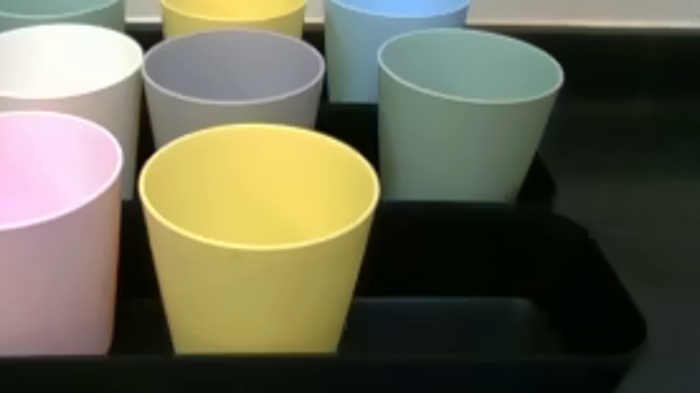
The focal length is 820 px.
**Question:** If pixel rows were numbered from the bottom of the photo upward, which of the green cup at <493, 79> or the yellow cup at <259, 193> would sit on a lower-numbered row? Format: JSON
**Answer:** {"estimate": "the yellow cup"}

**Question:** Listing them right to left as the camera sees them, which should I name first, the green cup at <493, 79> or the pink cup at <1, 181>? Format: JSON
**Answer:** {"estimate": "the green cup"}

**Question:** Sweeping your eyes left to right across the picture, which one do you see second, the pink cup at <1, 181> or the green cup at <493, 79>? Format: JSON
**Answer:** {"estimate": "the green cup"}

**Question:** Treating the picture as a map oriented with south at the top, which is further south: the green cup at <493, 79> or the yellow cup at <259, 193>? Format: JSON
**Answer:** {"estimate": "the green cup"}

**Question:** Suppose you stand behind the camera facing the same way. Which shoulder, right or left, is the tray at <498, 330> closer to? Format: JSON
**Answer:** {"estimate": "right"}

